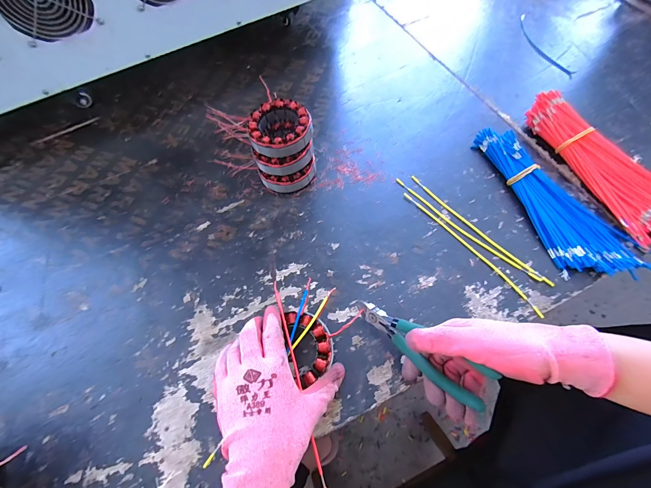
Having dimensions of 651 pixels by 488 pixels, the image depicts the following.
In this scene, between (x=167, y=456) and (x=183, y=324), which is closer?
(x=167, y=456)

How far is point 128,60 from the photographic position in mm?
527

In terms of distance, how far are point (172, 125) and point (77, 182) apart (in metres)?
0.183

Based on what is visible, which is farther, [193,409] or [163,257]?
[163,257]

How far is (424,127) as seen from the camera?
497 millimetres

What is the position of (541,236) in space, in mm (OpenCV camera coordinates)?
(285, -10, 392)

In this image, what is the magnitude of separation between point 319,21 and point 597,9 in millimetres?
588

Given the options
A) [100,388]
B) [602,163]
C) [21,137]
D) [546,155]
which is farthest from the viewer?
[21,137]

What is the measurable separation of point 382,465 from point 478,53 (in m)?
0.952

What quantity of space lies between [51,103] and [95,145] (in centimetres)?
15.5

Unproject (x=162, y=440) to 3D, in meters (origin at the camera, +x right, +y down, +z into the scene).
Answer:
(-0.173, 0.209, 0.316)

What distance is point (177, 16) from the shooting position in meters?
0.515

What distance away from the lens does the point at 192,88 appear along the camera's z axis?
0.589 meters

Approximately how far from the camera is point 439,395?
287 millimetres

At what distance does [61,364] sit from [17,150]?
0.423m

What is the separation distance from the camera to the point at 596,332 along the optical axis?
23.1 cm

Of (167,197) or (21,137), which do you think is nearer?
(167,197)

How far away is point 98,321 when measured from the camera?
1.245ft

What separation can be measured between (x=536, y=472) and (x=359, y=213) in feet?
1.431

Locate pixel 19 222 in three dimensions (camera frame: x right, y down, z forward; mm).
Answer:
(-473, -34, 461)

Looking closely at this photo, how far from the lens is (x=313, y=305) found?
1.240ft

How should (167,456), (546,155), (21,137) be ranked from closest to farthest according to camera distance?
1. (167,456)
2. (546,155)
3. (21,137)

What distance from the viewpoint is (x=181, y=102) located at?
1.898 feet
